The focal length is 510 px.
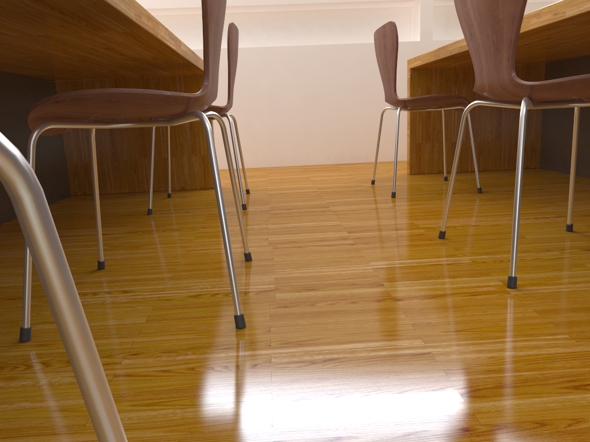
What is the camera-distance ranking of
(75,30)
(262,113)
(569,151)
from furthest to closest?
(262,113) → (569,151) → (75,30)

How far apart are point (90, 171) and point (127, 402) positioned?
2090mm

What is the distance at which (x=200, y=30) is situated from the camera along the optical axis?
353 centimetres

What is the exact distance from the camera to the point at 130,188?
2.55 metres

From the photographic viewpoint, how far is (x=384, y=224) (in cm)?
161

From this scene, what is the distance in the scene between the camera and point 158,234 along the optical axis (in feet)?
5.27

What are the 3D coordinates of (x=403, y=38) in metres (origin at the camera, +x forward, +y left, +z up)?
(3.61, -0.77, 1.29)

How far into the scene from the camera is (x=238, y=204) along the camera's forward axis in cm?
121

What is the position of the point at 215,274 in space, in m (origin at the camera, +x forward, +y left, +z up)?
(1.17, 0.18, -0.12)

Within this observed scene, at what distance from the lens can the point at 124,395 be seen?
673mm

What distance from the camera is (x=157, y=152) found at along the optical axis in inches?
99.5

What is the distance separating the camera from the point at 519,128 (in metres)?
0.99

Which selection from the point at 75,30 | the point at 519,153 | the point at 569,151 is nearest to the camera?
the point at 519,153

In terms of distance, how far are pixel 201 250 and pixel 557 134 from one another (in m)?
2.09

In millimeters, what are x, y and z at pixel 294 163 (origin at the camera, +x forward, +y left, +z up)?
(3531, 2, 396)

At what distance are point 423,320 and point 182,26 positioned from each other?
10.5 feet

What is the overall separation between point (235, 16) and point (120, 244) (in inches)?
98.9

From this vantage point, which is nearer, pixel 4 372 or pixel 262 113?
pixel 4 372

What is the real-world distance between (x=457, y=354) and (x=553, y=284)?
1.30 ft

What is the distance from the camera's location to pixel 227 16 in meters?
3.52

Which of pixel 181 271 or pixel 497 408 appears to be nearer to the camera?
pixel 497 408

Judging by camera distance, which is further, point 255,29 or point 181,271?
point 255,29

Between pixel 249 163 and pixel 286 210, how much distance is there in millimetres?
1673
